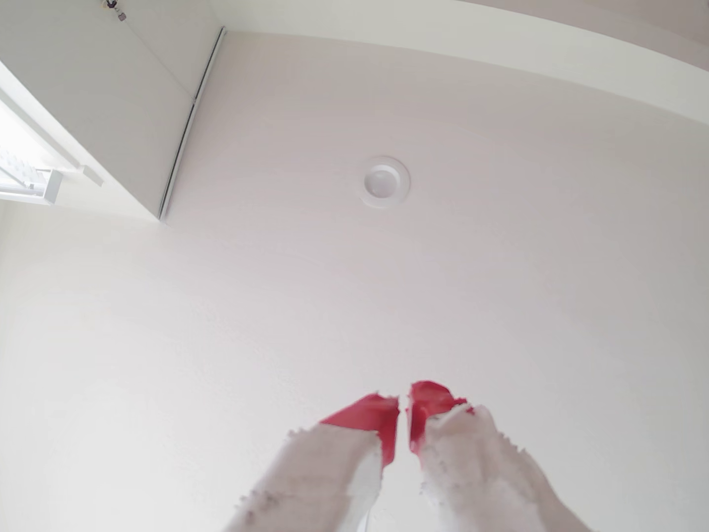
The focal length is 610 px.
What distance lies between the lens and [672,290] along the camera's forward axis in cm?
150.7

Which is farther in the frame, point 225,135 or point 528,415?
point 225,135

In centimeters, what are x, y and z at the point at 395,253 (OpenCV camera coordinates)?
(10.5, -3.1, 158.2)

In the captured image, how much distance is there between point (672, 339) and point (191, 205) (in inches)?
55.55

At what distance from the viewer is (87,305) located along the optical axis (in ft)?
5.311

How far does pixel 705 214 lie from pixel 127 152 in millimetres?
1627

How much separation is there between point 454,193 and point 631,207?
525 millimetres

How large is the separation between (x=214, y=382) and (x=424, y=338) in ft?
1.835

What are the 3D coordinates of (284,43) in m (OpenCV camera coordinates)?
(-0.215, -0.688, 1.748)

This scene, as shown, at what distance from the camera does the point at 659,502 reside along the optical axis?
54.46 inches

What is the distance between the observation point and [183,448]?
151.5 cm

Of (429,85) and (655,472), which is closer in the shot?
(655,472)

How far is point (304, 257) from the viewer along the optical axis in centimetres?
159.7

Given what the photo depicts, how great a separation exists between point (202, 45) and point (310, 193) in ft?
1.828

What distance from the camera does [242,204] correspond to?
64.64 inches

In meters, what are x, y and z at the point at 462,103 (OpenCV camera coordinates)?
(0.308, -0.467, 1.663)

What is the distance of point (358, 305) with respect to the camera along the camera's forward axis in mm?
1561

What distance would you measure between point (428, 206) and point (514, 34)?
552 millimetres

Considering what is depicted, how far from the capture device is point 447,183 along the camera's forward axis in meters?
1.613

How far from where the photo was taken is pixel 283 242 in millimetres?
1611

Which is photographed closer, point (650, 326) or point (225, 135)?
point (650, 326)
